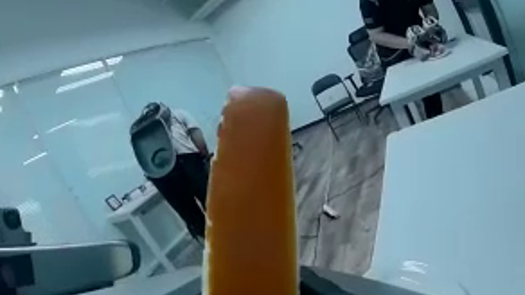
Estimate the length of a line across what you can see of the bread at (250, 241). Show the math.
Actual size ~ 2.5 cm
Edges: (204, 240), (298, 243)
Size in pixels = sqrt((298 - 204)**2 + (243 - 240)**2) = 94 px
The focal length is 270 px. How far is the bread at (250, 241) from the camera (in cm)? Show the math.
Depth = focal length * actual size / size in pixels = 270 * 2.5 / 94 = 7.2 cm
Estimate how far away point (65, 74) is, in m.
2.556
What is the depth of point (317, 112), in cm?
418.2
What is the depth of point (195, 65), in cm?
415.1
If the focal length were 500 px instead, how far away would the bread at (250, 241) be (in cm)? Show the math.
Depth = focal length * actual size / size in pixels = 500 * 2.5 / 94 = 13.3 cm
